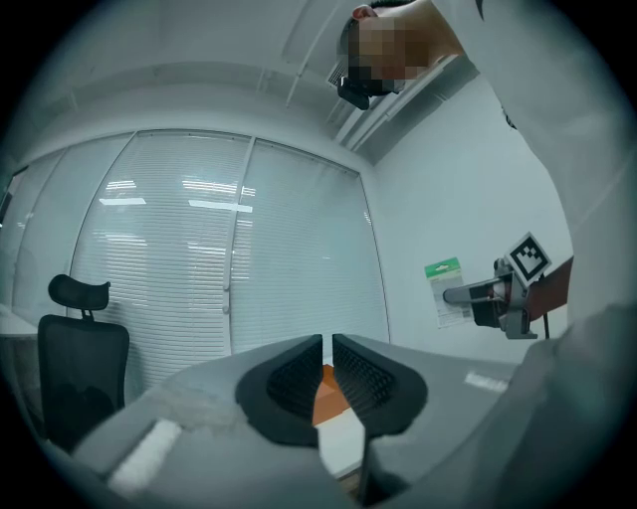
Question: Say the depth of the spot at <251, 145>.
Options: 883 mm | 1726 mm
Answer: 883 mm

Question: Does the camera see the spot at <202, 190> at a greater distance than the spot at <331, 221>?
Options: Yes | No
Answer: No

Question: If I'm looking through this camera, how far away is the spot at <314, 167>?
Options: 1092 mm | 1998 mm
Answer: 1092 mm

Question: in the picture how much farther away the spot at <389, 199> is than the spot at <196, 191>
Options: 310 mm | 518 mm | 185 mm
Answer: 518 mm

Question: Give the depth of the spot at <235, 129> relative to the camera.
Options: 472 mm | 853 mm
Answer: 853 mm

